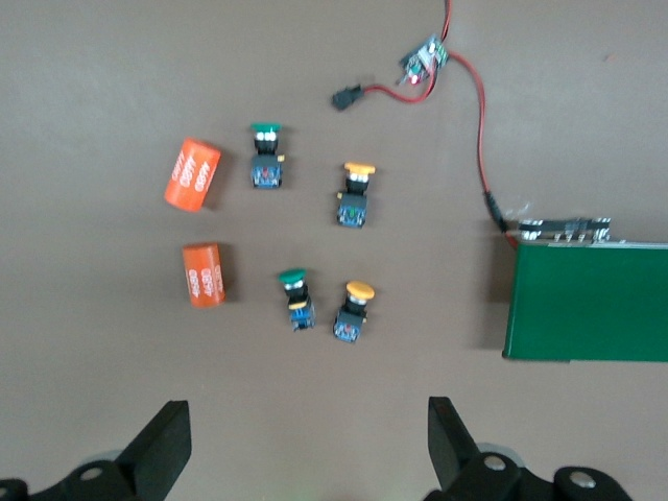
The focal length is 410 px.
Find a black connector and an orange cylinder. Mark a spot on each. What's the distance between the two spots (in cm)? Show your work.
Black connector: at (344, 98), depth ≈ 49.4 cm
Orange cylinder: at (198, 159), depth ≈ 48.6 cm
Gap across the image ≈ 19.2 cm
Depth gap = 49.4 − 48.6 = 0.8 cm
Total distance = √(gap across the image² + depth gap²) = √(19.2² + 0.8²) = 19.2 cm
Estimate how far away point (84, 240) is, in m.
0.556
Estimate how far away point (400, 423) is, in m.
0.617
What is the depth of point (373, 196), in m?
0.536
